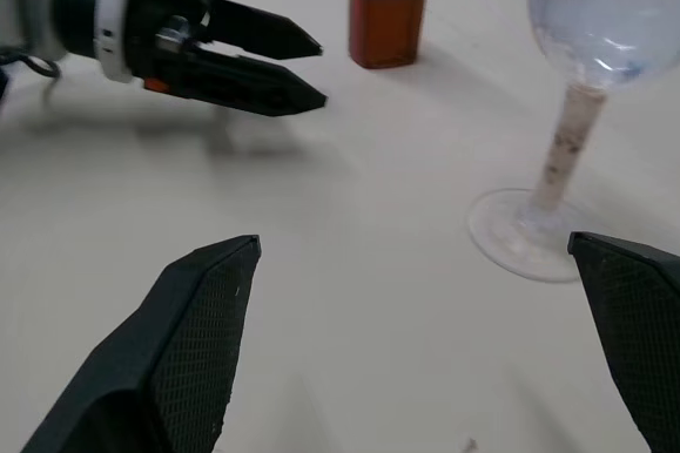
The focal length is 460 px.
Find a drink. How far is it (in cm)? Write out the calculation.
Position in the image: (384, 12)
Endpoints: (350, 26), (421, 26)
Span in the image = 421 − 350 = 71 px
True span ≈ 6.0 cm
Depth = focal length × true span / span in the image = 460 × 6.0 / 71 = 38.9 cm
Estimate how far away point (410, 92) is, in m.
0.365
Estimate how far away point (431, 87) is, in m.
0.375
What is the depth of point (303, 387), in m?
0.162
